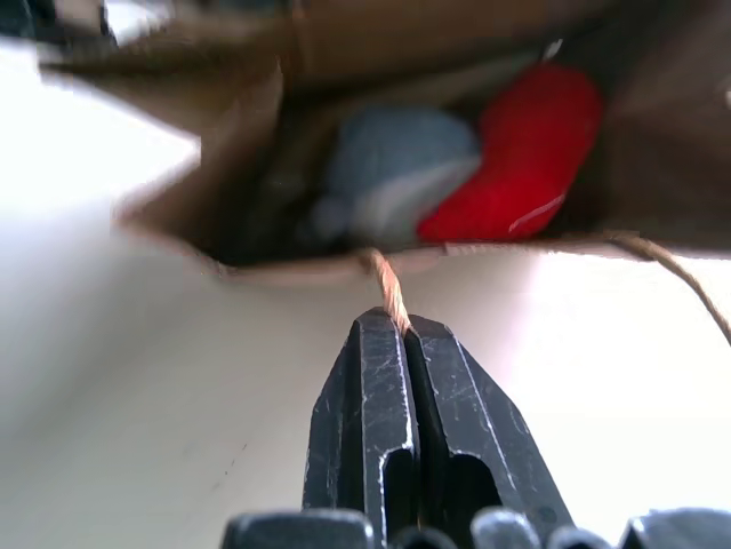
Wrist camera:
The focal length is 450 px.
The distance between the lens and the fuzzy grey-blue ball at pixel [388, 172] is 15.2 centimeters.
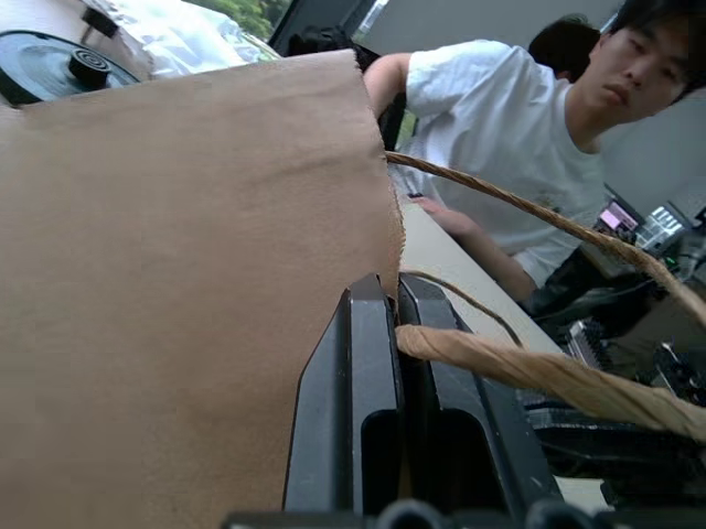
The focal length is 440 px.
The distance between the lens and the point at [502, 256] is 83.1 centimeters.
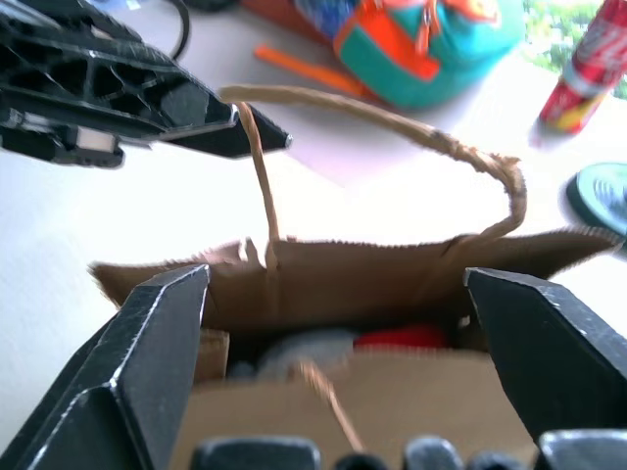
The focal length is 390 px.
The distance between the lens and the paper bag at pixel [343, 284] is 18.3 centimeters.
